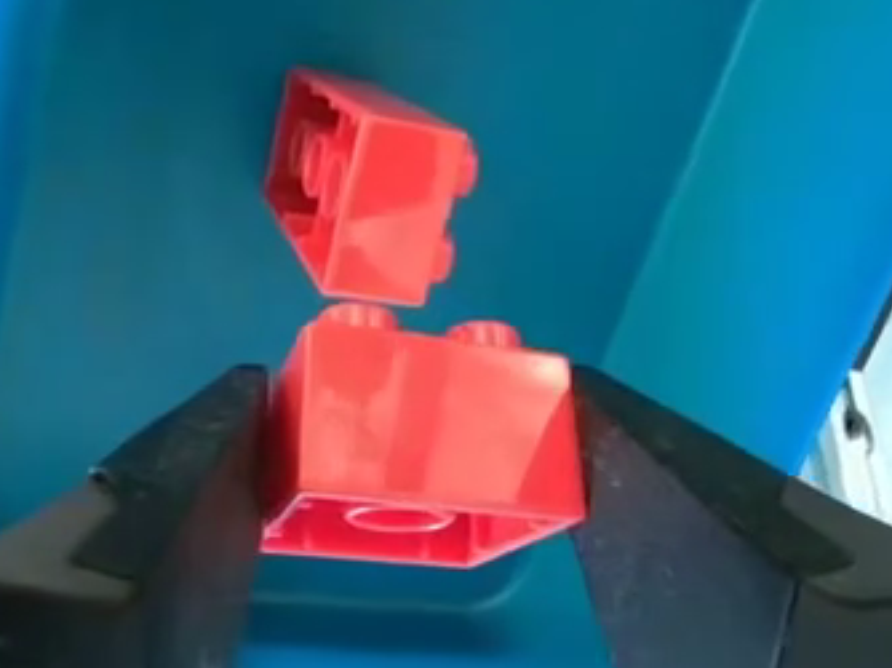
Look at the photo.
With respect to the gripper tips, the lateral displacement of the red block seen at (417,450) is 2 mm to the left.
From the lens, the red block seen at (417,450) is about 93 mm away.
